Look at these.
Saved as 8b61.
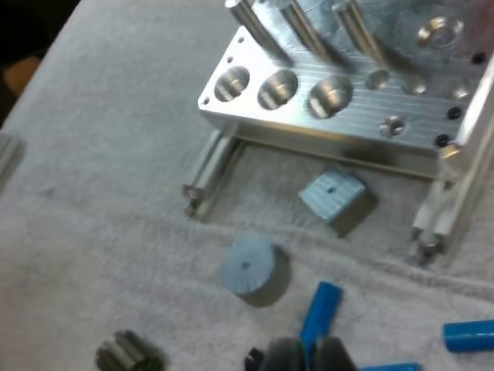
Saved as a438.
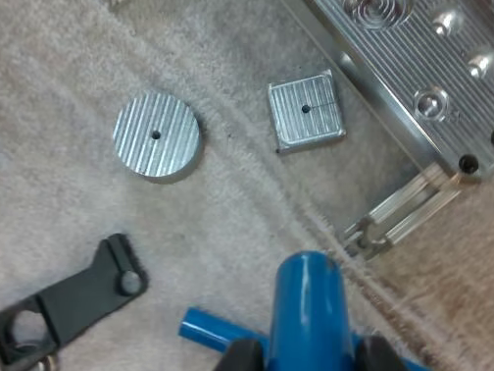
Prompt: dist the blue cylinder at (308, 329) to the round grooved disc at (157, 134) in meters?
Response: 0.26

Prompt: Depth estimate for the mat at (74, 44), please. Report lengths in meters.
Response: 0.39

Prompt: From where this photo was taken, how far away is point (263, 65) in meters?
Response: 0.38

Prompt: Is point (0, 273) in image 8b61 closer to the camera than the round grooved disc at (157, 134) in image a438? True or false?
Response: false

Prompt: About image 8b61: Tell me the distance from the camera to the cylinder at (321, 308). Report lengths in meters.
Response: 0.42

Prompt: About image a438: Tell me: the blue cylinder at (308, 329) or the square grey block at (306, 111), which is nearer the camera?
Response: blue cylinder

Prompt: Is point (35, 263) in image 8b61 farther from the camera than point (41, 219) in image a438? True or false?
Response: true

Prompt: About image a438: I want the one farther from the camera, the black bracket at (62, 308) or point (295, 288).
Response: black bracket at (62, 308)

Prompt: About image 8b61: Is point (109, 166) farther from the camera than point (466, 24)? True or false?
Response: true

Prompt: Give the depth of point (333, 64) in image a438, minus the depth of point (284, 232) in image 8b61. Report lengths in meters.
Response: -0.11

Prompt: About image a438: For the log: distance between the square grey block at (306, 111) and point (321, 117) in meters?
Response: 0.01

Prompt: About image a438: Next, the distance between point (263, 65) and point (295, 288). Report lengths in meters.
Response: 0.27

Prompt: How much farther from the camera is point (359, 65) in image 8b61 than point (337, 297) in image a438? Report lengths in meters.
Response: 0.34

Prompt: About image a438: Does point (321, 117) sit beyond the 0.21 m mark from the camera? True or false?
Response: true

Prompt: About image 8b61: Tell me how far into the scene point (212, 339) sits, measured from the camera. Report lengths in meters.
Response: 0.48

